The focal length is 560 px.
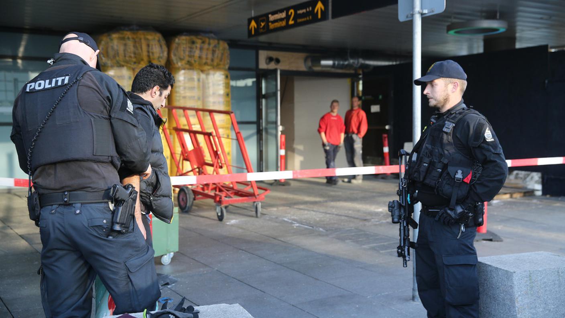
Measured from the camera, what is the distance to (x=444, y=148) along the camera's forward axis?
3.46 metres

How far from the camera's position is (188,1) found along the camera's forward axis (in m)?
9.54

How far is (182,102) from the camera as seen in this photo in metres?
11.8

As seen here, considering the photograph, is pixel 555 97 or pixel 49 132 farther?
pixel 555 97

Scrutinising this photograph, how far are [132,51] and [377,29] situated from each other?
5.49 metres

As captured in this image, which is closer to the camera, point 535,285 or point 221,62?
point 535,285

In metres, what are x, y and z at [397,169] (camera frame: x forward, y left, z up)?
(6.34, -1.31, -0.12)

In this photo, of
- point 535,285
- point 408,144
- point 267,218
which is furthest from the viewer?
point 408,144

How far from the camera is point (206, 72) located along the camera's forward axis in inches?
476

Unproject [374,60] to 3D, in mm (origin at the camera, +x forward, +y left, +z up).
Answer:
(15945, -2645, 2829)

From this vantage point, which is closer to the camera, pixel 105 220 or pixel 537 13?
pixel 105 220

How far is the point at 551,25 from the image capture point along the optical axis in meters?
12.9

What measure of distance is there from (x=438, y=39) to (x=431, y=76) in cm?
1159

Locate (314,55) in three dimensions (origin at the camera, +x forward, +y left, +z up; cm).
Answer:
(1519, -88, 283)

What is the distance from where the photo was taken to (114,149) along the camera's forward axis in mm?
2797

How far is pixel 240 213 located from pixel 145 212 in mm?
5883

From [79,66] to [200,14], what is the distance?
8.23m

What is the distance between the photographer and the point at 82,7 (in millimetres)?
10055

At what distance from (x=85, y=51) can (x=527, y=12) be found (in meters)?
10.7

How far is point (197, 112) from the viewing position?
9383 mm

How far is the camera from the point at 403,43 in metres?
15.1

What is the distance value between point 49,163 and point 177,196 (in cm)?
670

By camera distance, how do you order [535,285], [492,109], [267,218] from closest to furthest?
[535,285], [267,218], [492,109]
